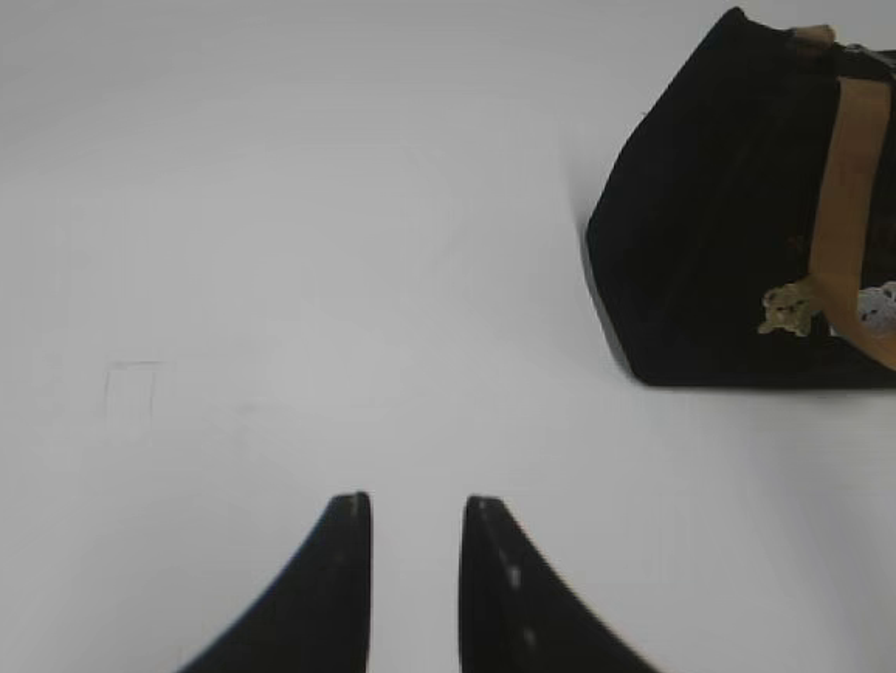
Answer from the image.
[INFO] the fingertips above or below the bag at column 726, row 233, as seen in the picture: Below.
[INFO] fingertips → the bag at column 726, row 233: 281 millimeters.
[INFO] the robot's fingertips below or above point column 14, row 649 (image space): Above.
